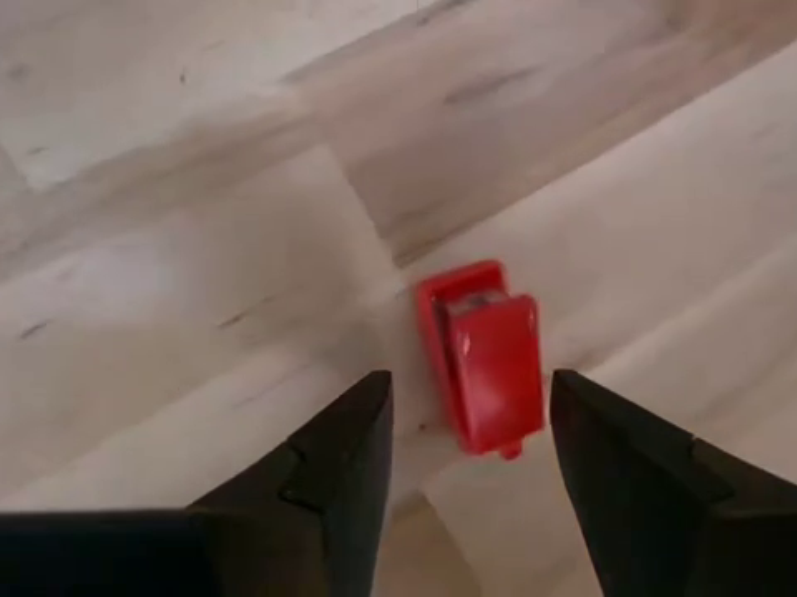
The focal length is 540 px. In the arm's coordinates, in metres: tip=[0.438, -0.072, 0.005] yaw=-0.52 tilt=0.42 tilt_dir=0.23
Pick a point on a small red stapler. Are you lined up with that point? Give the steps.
Small red stapler: pixel (484, 365)
Spot straight below the gripper: (479, 389)
Error right in the image ≈ -0.001 m
Error up in the image ≈ 0.006 m
Image right, in the arm's axes = (cos(yaw), sin(yaw)) = (cos(-0.52), sin(-0.52)) = (0.868, -0.497)
Image up, in the arm's axes = (-sin(yaw), cos(yaw)) = (0.497, 0.868)
Move = error right × image right + error up × image up = -0.001 × (0.868, -0.497) + 0.006 × (0.497, 0.868) = (0.002, 0.006) m
Target = tip + move = (0.438, -0.072) + (0.002, 0.006) = (0.440, -0.066) m
Distance to move = √(0.002² + 0.006²) = 0.006 m
Lined up (within 0.02 m)? 0.006 < 0.02, so yes
